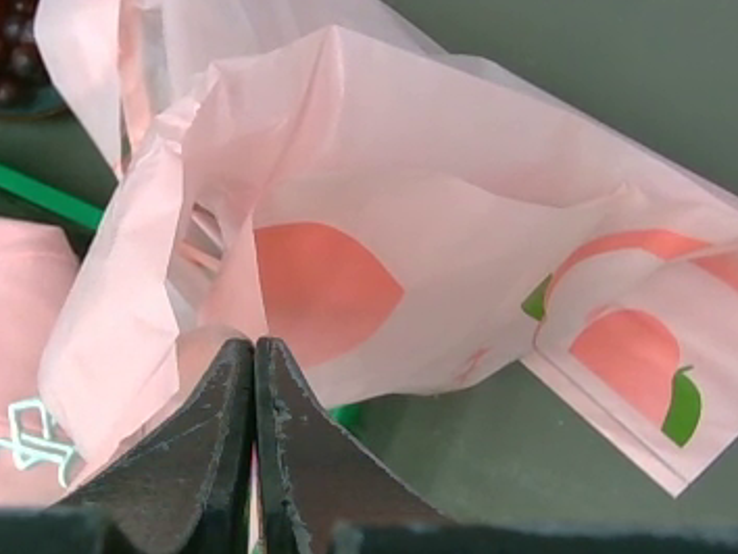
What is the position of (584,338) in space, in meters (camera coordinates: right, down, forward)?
(0.097, 0.028, 0.388)

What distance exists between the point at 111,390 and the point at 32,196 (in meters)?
0.298

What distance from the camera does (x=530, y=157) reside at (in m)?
0.249

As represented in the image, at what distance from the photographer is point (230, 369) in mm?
123

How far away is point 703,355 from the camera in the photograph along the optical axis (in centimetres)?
37.1

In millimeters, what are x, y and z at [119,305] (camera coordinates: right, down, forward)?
(-56, 6, 179)

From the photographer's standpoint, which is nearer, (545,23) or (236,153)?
(236,153)

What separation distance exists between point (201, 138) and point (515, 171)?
9.9 cm

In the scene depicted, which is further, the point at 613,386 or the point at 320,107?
the point at 613,386

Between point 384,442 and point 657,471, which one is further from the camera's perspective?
point 384,442

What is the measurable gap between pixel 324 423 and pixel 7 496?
1.012ft

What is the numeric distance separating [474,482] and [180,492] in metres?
0.328

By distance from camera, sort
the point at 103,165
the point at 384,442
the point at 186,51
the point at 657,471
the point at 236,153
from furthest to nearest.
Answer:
the point at 103,165
the point at 384,442
the point at 657,471
the point at 186,51
the point at 236,153

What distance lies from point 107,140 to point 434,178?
0.208 m

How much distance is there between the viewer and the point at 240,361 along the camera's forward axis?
128mm

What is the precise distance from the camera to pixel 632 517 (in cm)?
36.7

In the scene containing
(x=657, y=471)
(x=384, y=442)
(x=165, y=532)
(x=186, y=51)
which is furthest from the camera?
(x=384, y=442)

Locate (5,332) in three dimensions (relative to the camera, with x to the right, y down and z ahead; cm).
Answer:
(-16.3, 2.5, 35.1)

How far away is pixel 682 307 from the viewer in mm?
377

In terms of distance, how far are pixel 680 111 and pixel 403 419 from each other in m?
0.196

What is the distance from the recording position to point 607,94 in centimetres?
40.9

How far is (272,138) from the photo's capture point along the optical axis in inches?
8.38

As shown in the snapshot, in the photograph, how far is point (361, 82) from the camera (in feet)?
0.728
